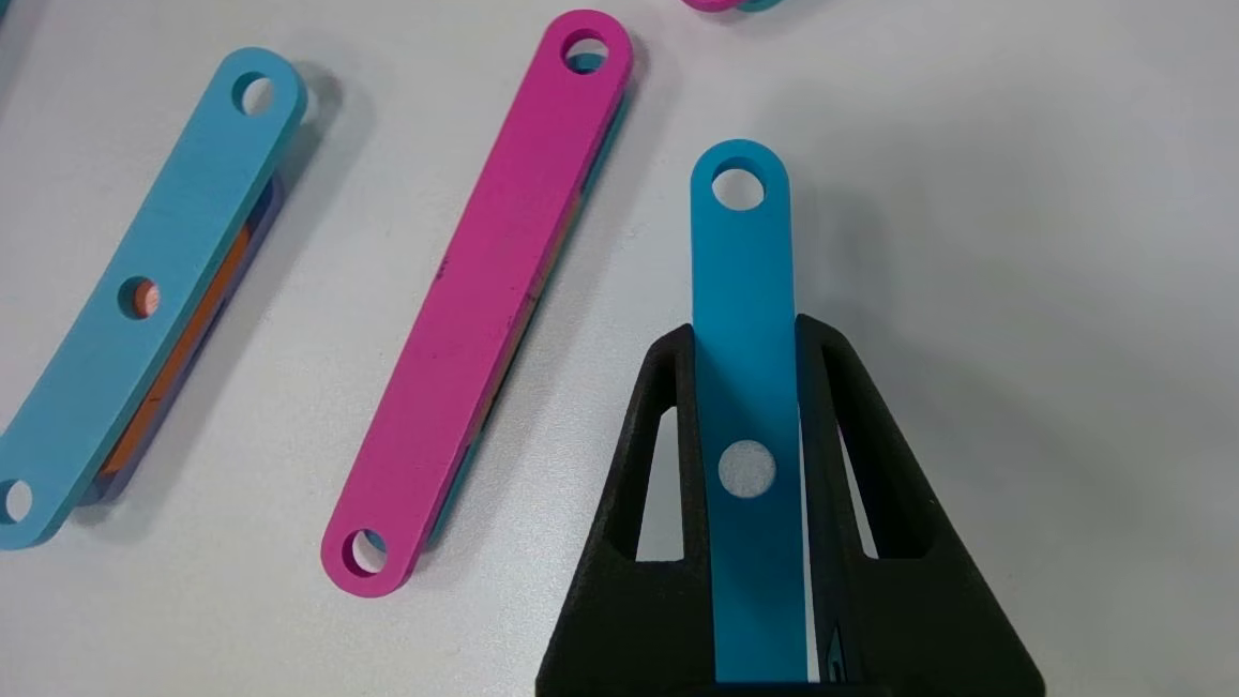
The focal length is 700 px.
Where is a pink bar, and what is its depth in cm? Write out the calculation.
Pixel: (520, 205)
Opposite edges: (431, 282), (524, 324)
Size in the image = √((524 − 431)² + (324 − 282)²) = 102 px
Physical size ≈ 2.1 cm
Distance = focal length × physical size / size in the image = 700 × 2.1 / 102 = 14.4 cm
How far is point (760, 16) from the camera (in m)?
0.15
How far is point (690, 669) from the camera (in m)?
0.07
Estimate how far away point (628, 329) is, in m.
0.15
